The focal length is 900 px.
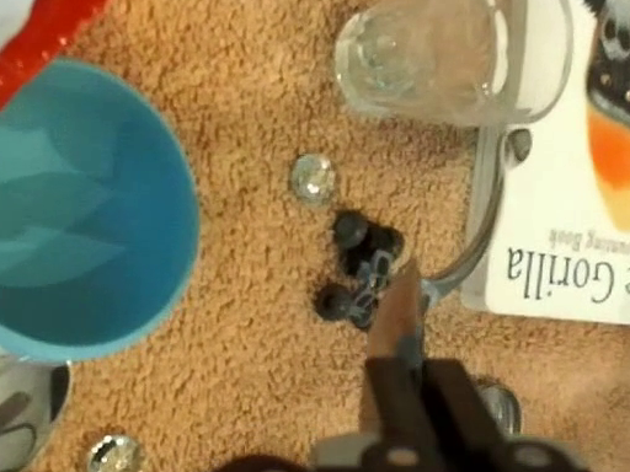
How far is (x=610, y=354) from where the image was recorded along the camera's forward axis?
0.43 meters

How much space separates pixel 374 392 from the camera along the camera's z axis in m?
0.15

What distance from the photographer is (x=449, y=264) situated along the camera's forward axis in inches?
13.92

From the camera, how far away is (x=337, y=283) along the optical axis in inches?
12.17

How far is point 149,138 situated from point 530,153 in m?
0.19

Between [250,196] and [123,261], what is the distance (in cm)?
6.1

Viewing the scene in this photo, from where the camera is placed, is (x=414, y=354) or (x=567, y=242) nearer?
(x=414, y=354)

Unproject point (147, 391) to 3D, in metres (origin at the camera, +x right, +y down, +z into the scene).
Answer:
(-0.050, 0.046, 0.263)

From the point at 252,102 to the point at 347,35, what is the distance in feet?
0.15

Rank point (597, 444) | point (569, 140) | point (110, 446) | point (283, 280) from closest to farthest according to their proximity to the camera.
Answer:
point (110, 446) → point (283, 280) → point (569, 140) → point (597, 444)

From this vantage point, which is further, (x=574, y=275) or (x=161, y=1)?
(x=574, y=275)

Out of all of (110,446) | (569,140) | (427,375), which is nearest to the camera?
(427,375)

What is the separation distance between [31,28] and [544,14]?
167 millimetres

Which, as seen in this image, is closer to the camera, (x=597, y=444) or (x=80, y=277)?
(x=80, y=277)

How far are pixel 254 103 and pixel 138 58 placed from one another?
0.04m

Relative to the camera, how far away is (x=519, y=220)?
366 mm

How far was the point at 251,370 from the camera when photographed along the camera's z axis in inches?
11.41

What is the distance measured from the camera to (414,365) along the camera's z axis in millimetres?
167

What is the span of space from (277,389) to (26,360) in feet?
0.36

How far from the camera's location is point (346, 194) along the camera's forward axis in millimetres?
316

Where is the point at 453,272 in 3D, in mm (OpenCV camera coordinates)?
(52, 14, 351)

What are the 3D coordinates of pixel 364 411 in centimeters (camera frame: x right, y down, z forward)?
(0.9, 3.1, 15.6)

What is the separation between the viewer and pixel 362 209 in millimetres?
323
